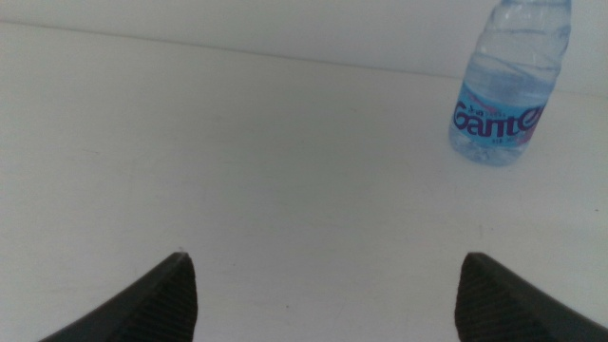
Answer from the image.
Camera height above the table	224mm.
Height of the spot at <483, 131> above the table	38mm.
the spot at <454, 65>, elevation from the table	18mm.
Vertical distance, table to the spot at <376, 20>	56mm.
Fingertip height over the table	124mm.
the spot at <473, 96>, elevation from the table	61mm.
